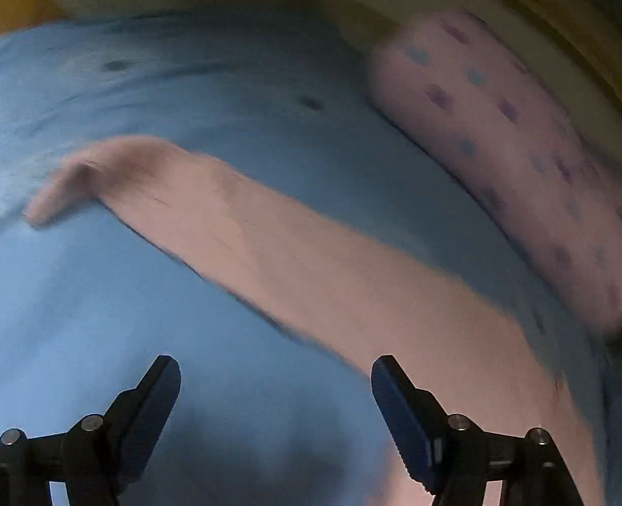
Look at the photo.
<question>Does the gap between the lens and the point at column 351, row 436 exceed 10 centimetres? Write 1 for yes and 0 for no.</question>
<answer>1</answer>
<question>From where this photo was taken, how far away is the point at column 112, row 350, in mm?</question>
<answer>approx. 157 millimetres</answer>
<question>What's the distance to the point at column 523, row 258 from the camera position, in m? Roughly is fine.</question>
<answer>approx. 0.57 metres</answer>
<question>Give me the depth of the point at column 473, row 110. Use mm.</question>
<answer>approx. 502 millimetres</answer>
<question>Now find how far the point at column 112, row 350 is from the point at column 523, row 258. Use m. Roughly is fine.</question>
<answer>approx. 0.73 metres</answer>
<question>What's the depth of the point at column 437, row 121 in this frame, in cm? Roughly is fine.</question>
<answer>approx. 55 centimetres</answer>
